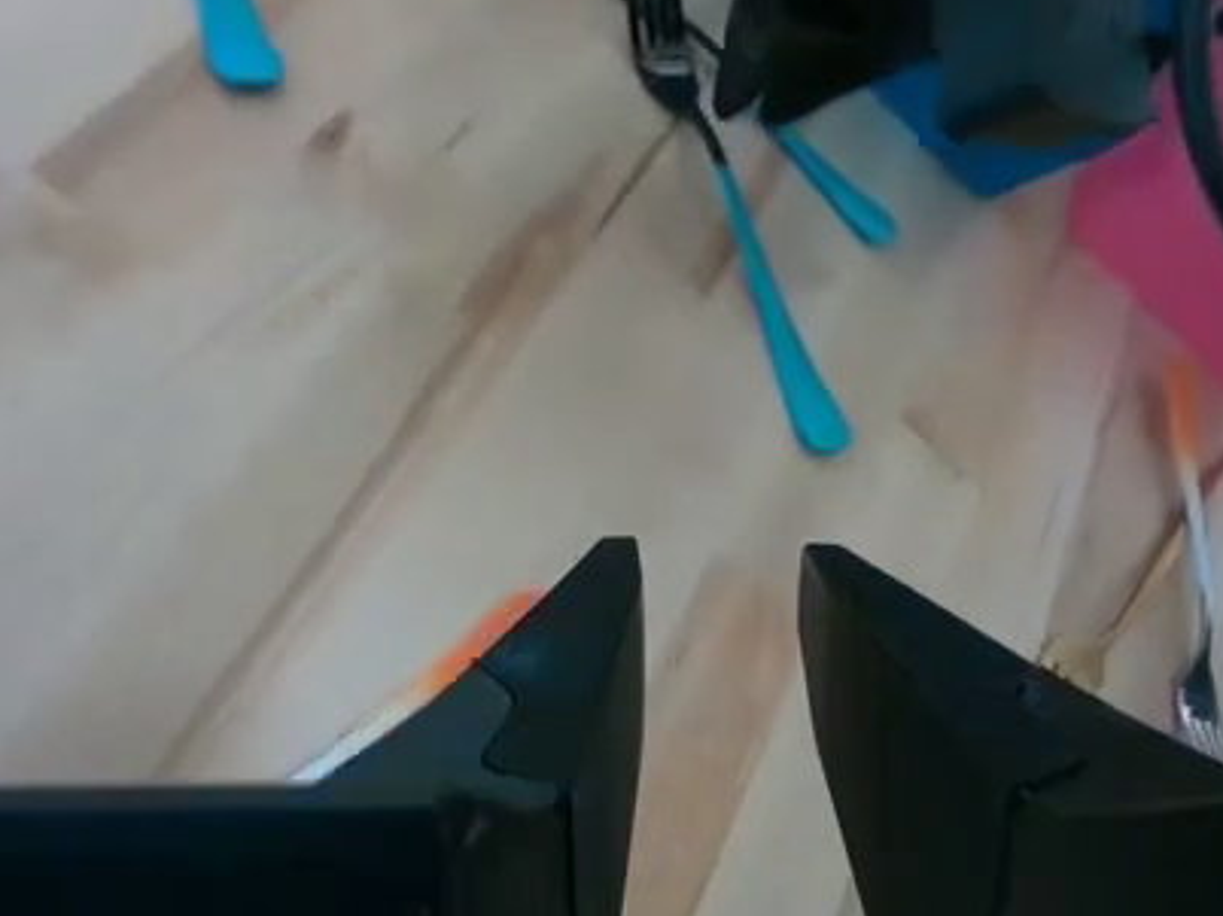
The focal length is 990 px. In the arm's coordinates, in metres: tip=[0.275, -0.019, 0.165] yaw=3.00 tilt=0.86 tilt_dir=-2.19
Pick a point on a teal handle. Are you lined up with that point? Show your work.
Teal handle: pixel (819, 421)
Spot straight below the gripper: (358, 717)
Gap right in the picture ≈ 0.150 m
Gap up in the picture ≈ 0.106 m
Picture right, in the arm's axes = (cos(yaw), sin(yaw)) = (cos(3.00), sin(3.00)) = (-0.990, 0.141)
Picture up, in the arm's axes = (-sin(yaw), cos(yaw)) = (-0.141, -0.990)
Move = gap right · picture right + gap up · picture up = 0.150 · (-0.990, 0.141) + 0.106 · (-0.141, -0.990) = (-0.163, -0.084) m
Target = tip + move = (0.275, -0.019) + (-0.163, -0.084) = (0.112, -0.103) m
Distance to move = √((-0.163)² + (-0.084)²) = 0.183 m
Lined up (within 0.02 m)? 0.183 ≥ 0.02, so no
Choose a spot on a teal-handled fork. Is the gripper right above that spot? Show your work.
Teal-handled fork: pixel (664, 38)
Spot straight below the gripper: (358, 717)
Gap right in the picture ≈ 0.085 m
Gap up in the picture ≈ 0.247 m
Picture right, in the arm's axes = (cos(yaw), sin(yaw)) = (cos(3.00), sin(3.00)) = (-0.990, 0.141)
Picture up, in the arm's axes = (-sin(yaw), cos(yaw)) = (-0.141, -0.990)
Move = gap right · picture right + gap up · picture up = 0.085 · (-0.990, 0.141) + 0.247 · (-0.141, -0.990) = (-0.119, -0.233) m
Target = tip + move = (0.275, -0.019) + (-0.119, -0.233) = (0.156, -0.252) m
Distance to move = √((-0.119)² + (-0.233)²) = 0.262 m
Lined up (within 0.02 m)? 0.262 ≥ 0.02, so no
